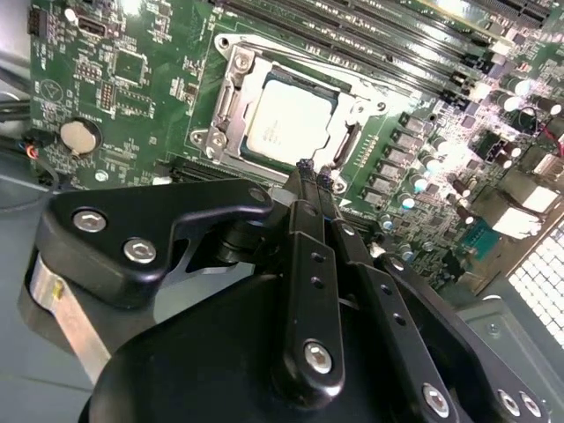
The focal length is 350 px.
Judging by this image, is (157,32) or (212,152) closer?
(157,32)

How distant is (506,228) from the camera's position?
8.26 inches

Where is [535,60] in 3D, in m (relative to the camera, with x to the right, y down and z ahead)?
(0.139, -0.081, 0.188)

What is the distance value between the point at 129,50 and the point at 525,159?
240mm

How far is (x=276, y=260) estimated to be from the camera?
4.16 inches

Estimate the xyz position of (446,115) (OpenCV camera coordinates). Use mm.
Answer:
(97, -55, 203)

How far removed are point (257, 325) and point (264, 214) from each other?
1.71 inches

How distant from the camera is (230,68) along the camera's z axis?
0.607 feet

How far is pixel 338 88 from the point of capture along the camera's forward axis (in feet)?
0.625

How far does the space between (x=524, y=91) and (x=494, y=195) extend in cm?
6.4

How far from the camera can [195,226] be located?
92 millimetres

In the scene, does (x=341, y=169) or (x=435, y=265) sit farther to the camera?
(x=435, y=265)

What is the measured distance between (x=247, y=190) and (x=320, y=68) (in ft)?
0.358

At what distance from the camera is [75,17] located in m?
0.166

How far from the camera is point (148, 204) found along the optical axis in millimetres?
85

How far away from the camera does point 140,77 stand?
0.192 metres

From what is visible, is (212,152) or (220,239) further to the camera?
(212,152)

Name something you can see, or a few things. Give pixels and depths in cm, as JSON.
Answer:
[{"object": "cpu cover", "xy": [357, 107], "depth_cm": 19.6}]
